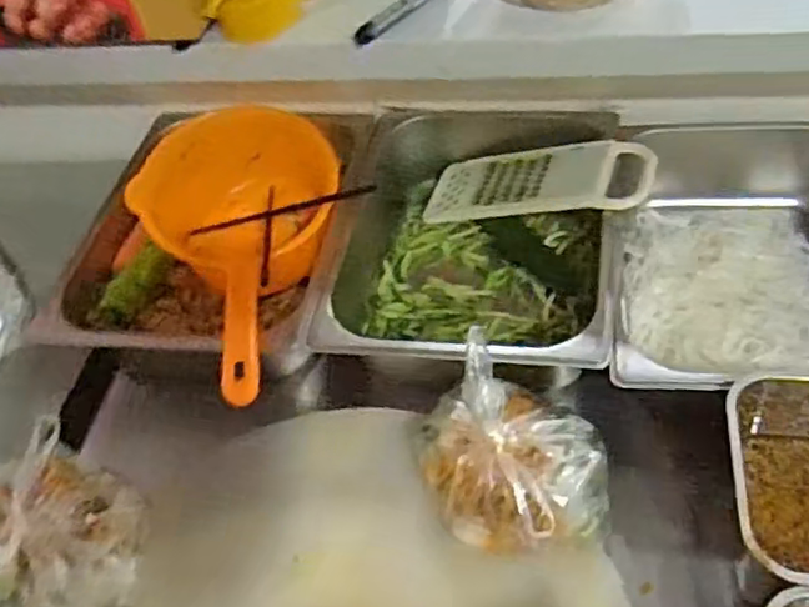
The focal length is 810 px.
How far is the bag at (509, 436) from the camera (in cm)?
63.6
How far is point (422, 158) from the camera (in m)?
0.76
